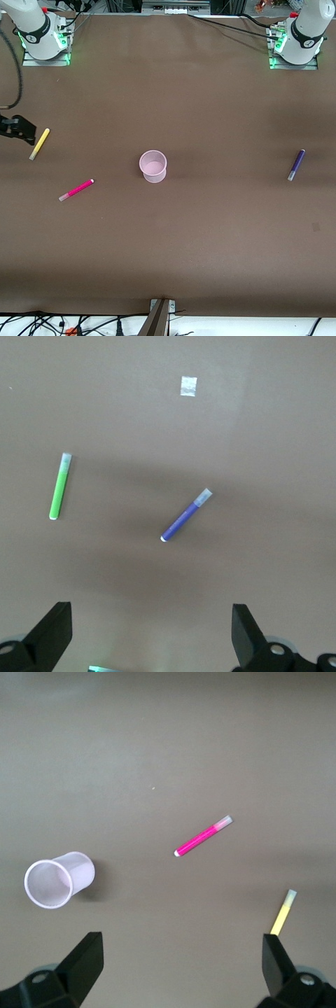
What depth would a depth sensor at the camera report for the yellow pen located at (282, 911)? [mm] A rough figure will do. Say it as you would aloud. Five hundred fifty-seven millimetres
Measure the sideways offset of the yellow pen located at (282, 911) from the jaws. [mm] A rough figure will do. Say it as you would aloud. One hundred seventy-seven millimetres right
